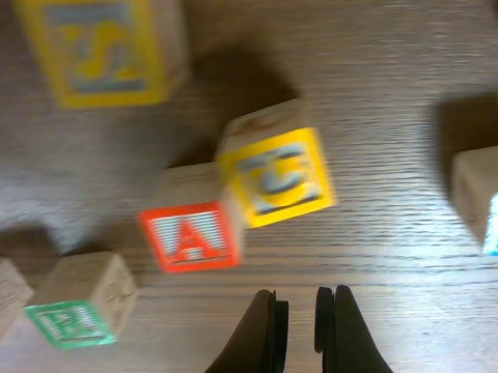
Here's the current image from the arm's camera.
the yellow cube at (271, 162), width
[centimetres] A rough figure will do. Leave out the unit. 3
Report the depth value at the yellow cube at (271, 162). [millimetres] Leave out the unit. 105
